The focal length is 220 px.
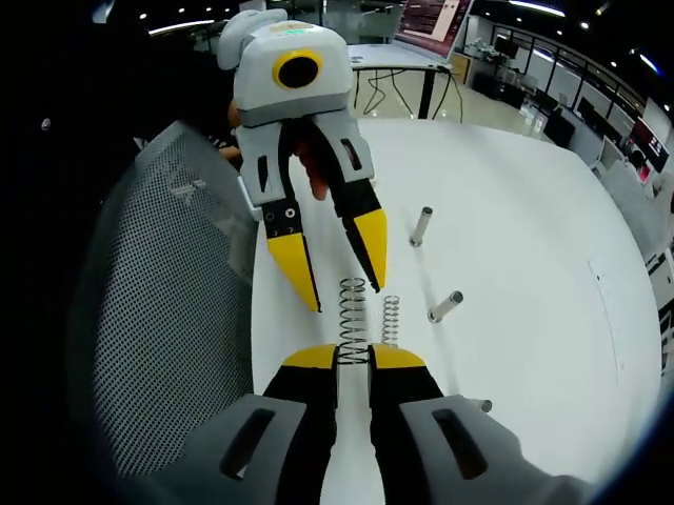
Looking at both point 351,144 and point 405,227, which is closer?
point 351,144

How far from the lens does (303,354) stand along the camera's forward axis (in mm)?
95

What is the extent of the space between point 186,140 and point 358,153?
20.9cm

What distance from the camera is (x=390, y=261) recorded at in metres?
0.251

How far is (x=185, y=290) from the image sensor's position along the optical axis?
0.584ft

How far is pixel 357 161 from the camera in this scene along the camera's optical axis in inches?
5.46

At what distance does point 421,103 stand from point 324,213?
0.654 meters

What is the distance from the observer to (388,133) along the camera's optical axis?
0.417 meters

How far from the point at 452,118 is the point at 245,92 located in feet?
9.048

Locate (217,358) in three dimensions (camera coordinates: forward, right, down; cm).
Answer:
(18.5, -13.3, 11.3)

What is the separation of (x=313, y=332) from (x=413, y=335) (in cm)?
9.9

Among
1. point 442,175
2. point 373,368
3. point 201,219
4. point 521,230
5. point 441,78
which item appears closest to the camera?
point 373,368

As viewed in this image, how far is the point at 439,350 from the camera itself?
0.632ft

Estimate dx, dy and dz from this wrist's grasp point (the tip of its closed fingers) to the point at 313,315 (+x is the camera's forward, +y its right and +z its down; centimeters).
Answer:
(9.3, -3.6, 0.4)

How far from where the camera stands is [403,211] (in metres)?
0.293

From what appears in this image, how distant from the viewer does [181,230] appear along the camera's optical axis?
0.187 meters

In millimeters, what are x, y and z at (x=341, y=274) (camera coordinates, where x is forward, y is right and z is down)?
(244, -4, 26)

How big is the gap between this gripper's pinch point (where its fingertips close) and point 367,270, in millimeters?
52

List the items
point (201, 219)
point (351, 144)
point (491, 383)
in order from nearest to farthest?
point (351, 144) < point (491, 383) < point (201, 219)

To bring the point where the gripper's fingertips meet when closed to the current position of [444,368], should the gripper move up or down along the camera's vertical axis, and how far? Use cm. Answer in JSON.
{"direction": "down", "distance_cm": 5.5}

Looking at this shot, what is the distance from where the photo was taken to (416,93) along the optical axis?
2.375 metres

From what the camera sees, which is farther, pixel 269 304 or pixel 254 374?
pixel 269 304

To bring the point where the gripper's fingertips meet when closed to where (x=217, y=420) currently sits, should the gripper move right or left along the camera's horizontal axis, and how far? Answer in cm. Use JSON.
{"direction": "left", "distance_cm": 4.2}

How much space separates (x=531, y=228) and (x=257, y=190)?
39.5 centimetres

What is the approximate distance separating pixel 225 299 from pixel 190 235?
8.3cm

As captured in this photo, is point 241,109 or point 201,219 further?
point 201,219

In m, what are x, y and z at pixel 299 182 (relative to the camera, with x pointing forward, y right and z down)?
(0.330, -0.071, -0.105)
